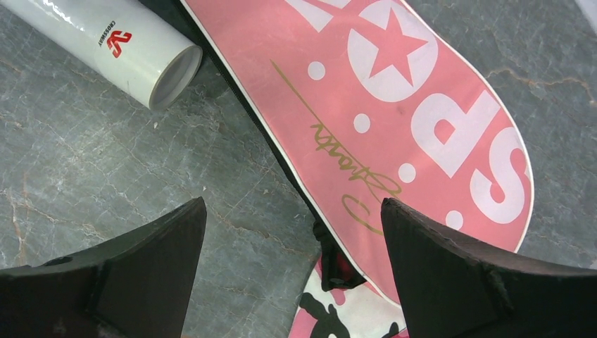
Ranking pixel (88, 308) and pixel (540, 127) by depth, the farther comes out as pixel (540, 127).
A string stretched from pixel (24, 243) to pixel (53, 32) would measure 18 cm.
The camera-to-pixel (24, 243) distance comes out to 26 cm.
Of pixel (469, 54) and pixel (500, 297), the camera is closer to pixel (500, 297).
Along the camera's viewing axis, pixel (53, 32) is 22 cm out.
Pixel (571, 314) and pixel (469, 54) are 37 cm apart.
